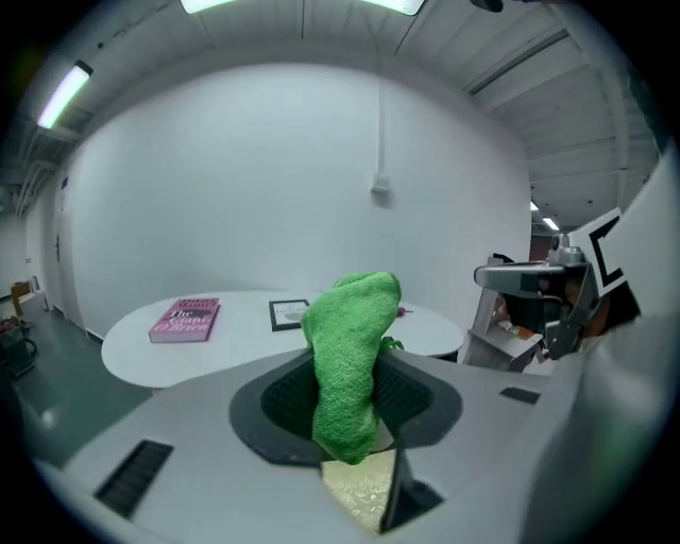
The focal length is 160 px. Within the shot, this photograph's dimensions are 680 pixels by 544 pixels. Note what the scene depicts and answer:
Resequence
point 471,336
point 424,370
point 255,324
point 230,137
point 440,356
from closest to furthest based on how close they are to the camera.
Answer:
1. point 424,370
2. point 440,356
3. point 255,324
4. point 230,137
5. point 471,336

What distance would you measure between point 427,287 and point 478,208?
2.299 feet

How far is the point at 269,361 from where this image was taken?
3.14 inches

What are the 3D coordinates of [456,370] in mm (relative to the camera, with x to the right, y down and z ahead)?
(58, 50, 62)

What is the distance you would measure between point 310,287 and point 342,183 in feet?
1.767

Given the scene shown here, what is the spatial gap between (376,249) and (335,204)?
1.003ft

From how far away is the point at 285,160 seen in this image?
0.659 m

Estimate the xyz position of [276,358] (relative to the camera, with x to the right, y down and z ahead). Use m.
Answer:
(-0.037, 0.052, 0.084)

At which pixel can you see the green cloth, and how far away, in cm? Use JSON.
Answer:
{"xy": [346, 351], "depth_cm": 8.9}

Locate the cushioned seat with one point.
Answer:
(360, 496)

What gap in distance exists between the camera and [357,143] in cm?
69.7

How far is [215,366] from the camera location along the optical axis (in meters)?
0.244

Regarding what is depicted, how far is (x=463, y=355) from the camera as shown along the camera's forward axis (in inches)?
42.72

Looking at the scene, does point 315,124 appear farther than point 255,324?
Yes

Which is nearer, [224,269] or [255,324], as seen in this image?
[255,324]

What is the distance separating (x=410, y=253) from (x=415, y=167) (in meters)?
0.498

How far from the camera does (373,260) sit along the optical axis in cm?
81.7

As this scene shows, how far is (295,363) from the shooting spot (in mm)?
81

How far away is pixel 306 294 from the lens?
73.6 centimetres
